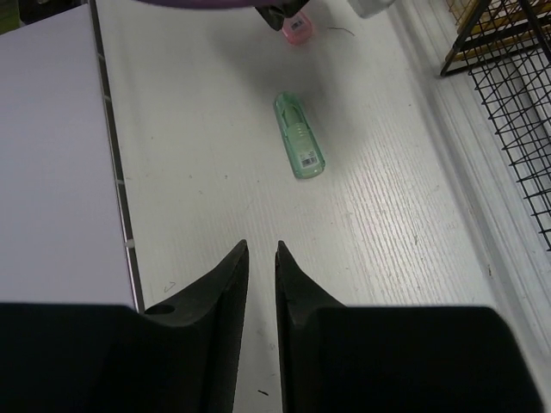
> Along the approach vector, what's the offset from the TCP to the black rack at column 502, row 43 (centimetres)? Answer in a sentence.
The forward distance from the fingertips along the gripper's axis to the black rack at column 502, row 43 is 21.5 centimetres.
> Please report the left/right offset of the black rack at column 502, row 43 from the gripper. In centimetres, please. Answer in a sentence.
Relative to the jaws, the side-to-side position of the black rack at column 502, row 43 is 20.1 centimetres right.
